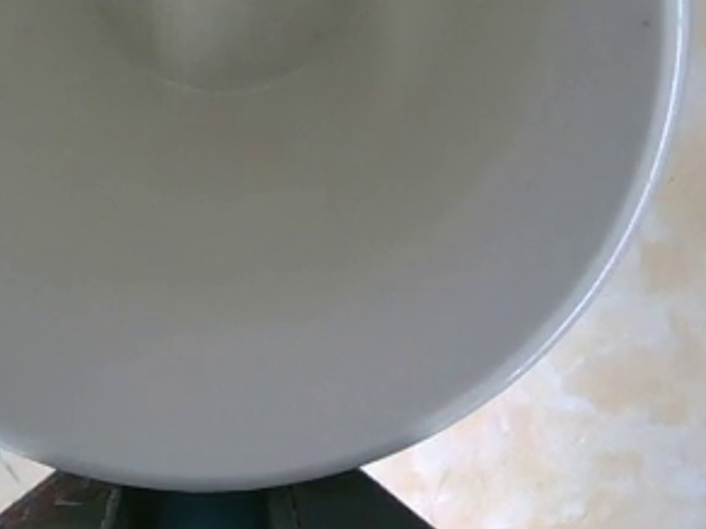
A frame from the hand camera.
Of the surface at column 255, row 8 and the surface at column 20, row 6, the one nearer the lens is the surface at column 20, row 6.
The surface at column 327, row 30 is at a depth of 0.15 m.
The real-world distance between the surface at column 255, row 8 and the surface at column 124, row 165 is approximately 0.04 m.
